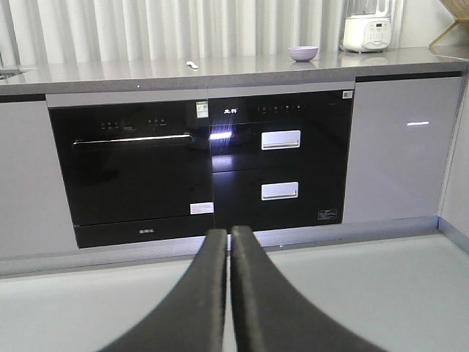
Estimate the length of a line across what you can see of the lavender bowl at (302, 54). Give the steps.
Actual span ~ 11.2 cm
Edges: (289, 54), (316, 54)
Span in the image = 316 - 289 = 27 px
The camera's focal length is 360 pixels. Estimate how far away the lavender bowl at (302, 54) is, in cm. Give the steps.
Depth = focal length * actual span / span in the image = 360 * 11.2 / 27 = 149.3 cm
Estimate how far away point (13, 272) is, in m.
1.57
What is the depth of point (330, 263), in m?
1.58
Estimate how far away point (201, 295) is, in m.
0.08
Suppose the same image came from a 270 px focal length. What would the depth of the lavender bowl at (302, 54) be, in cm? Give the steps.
Depth = focal length * actual span / span in the image = 270 * 11.2 / 27 = 112.0 cm
